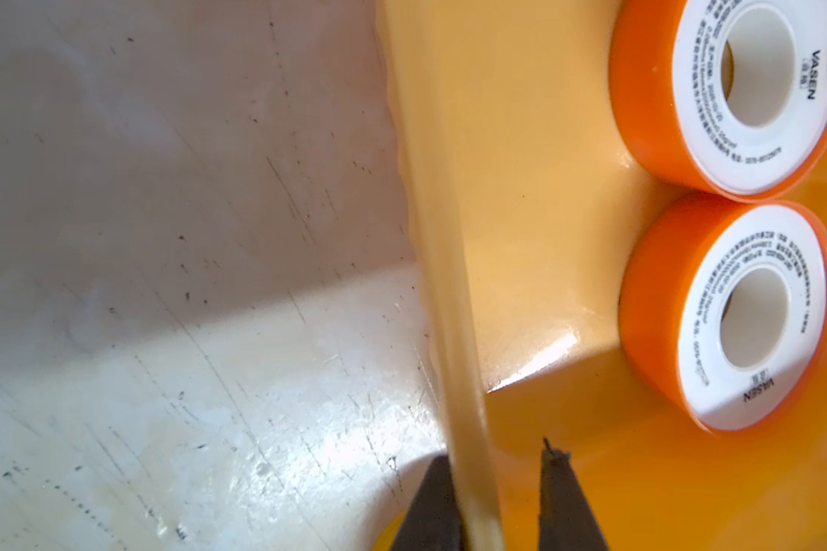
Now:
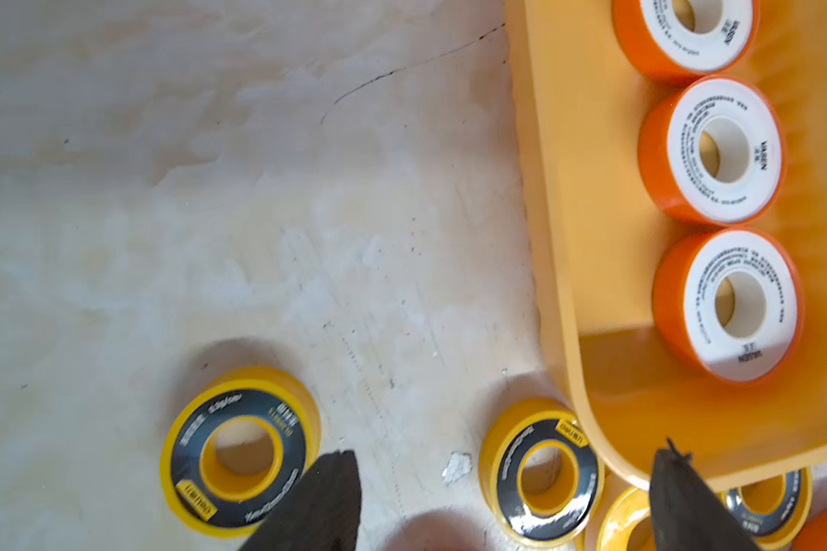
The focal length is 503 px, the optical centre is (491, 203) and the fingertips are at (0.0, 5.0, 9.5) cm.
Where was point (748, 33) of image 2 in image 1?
out of view
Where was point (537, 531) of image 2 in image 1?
out of view
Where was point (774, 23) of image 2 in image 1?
out of view
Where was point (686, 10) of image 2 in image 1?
out of view
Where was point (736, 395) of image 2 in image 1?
[731, 442]
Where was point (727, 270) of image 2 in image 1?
[743, 269]
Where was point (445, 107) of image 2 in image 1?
out of view
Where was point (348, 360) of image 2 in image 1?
[78, 519]
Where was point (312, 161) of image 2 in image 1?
out of view
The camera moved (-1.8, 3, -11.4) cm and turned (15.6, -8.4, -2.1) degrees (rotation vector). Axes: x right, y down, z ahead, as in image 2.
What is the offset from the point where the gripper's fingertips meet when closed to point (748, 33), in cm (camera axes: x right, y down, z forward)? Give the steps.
Match in image 1: out of view, so can't triangulate
Estimated depth ≈ 26.0 cm
Right of the camera ≈ 13.3 cm
Down from the camera ≈ -8.2 cm
From the fingertips = (right, down, depth) - fingertips = (13.3, -8.2, 26.0) - (0.0, 5.0, 9.5) = (13.3, -13.2, 16.5) cm
Between the fingers? no
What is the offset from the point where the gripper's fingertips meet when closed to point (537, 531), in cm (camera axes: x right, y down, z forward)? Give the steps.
Match in image 1: out of view, so can't triangulate
Estimated depth ≈ 21.4 cm
Right of the camera ≈ 2.0 cm
Down from the camera ≈ 13.1 cm
From the fingertips = (right, down, depth) - fingertips = (2.0, 13.1, 21.4) - (0.0, 5.0, 9.5) = (2.0, 8.1, 11.9) cm
Between the fingers? no
